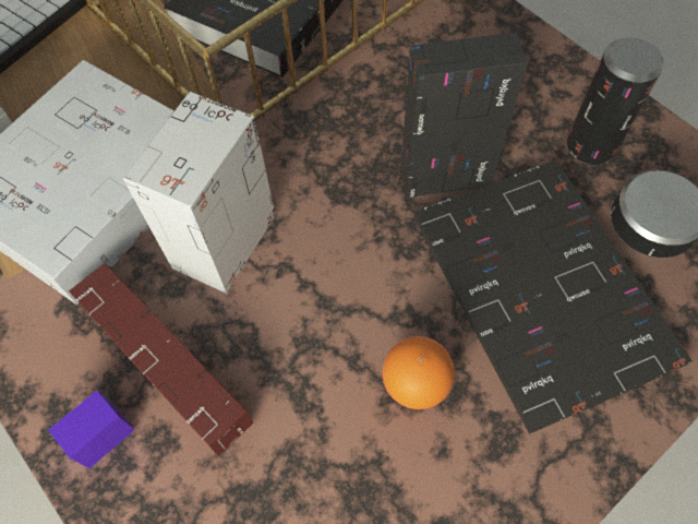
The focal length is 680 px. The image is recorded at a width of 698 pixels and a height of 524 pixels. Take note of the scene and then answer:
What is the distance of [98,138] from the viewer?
2.194 feet

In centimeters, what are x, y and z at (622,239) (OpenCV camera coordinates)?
(27.0, -2.2, 66.6)

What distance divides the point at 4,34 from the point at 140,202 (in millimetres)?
400

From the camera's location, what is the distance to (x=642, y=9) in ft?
6.120

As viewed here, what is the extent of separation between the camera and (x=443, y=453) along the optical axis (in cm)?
58.0

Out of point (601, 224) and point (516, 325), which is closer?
point (516, 325)

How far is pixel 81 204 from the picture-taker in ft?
2.077

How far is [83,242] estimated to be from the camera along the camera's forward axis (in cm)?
61.4

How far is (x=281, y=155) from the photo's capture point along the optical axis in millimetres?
727

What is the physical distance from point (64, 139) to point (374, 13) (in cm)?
39.2

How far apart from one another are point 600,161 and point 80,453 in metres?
0.567

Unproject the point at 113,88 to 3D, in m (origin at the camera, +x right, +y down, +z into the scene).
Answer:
(-0.243, -0.179, 0.698)

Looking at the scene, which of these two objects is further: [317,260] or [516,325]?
[317,260]

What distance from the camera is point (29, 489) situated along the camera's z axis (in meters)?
1.304

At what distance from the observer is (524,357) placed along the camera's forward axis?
607 mm

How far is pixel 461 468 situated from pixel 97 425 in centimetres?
30.5

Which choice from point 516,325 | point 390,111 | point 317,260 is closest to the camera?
point 516,325

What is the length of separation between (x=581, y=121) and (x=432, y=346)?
287mm

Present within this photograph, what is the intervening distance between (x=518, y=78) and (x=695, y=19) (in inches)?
63.01

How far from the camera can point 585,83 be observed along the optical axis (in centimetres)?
76.6

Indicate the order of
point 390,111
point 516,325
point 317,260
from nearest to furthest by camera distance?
point 516,325
point 317,260
point 390,111

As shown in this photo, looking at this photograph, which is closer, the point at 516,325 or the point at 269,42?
the point at 516,325

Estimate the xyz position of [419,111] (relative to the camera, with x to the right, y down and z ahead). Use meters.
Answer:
(0.060, -0.129, 0.579)
